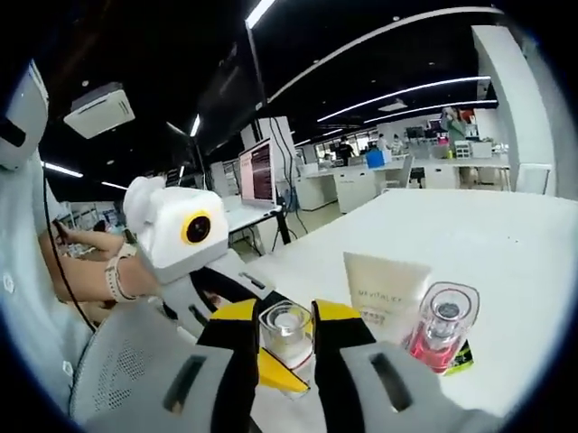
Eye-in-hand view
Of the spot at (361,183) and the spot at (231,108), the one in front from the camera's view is the spot at (231,108).
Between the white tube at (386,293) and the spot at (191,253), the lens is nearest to the white tube at (386,293).
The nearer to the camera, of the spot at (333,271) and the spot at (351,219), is the spot at (333,271).
